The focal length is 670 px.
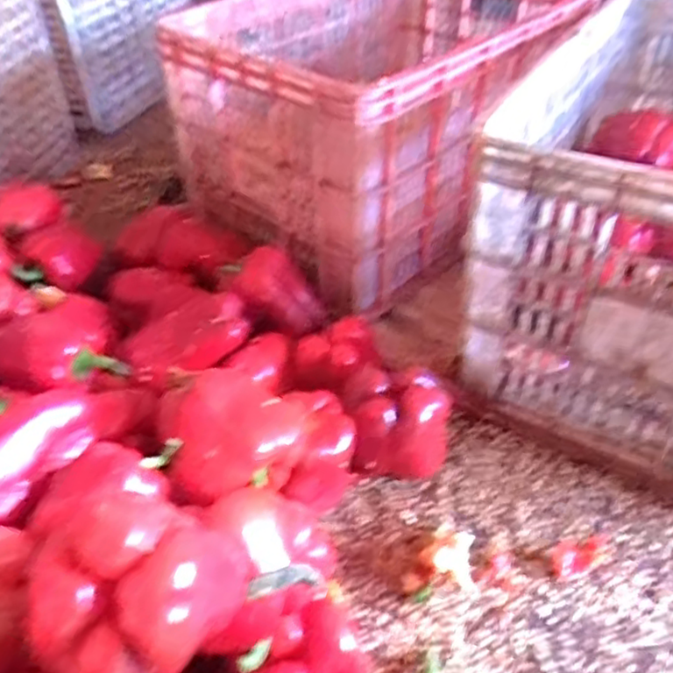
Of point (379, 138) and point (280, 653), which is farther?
point (379, 138)

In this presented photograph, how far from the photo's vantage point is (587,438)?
2.164 feet

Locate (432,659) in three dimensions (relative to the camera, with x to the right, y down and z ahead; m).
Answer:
(0.075, 0.253, 0.533)

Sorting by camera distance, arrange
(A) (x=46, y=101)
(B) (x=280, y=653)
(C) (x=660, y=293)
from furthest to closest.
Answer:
(A) (x=46, y=101) > (C) (x=660, y=293) > (B) (x=280, y=653)

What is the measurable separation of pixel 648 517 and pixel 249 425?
0.380 metres

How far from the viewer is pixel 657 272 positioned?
20.89 inches

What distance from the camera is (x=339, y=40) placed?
1016 millimetres

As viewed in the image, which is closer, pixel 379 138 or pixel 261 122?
pixel 379 138

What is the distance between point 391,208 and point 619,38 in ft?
1.295

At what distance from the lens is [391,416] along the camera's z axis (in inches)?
23.89

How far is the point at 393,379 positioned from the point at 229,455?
7.47 inches

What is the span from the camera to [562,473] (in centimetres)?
65.6

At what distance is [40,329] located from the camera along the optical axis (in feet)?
2.039

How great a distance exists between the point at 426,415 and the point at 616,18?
0.560 meters

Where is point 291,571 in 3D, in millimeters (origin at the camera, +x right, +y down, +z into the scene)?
(-29, 151, 434)

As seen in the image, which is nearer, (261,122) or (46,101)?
(261,122)

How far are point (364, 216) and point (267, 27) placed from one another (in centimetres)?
38.9

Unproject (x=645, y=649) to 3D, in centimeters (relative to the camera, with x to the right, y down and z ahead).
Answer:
(24.3, 24.6, 53.6)

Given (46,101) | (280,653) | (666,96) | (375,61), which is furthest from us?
(375,61)

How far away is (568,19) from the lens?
841mm

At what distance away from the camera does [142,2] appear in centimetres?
113.1

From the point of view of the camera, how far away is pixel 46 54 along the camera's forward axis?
98.6 cm

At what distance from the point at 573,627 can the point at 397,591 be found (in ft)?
0.469
